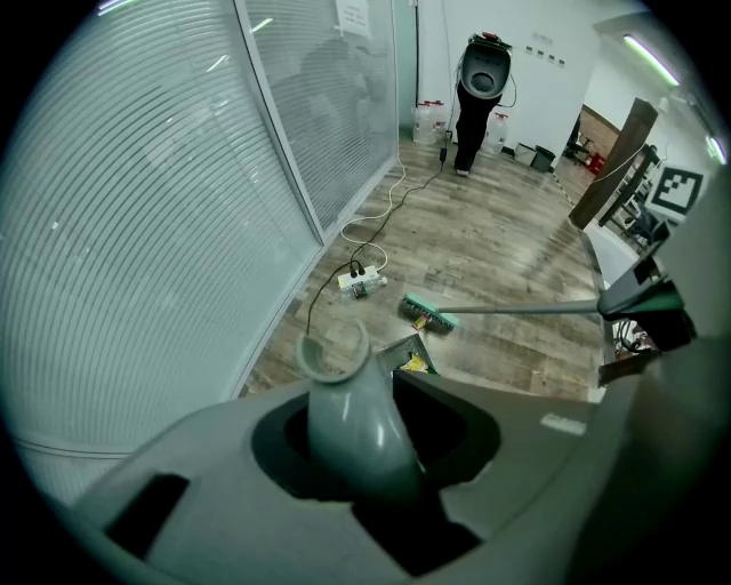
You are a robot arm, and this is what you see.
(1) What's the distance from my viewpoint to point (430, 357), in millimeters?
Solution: around 705 millimeters
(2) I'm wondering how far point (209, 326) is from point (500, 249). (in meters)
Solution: around 1.571 meters
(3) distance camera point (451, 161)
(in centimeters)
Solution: around 153.8 centimeters
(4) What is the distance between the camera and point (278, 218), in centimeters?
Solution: around 68.1 centimeters
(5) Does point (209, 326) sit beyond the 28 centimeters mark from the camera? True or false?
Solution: true
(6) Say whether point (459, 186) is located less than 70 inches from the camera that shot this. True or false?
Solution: true
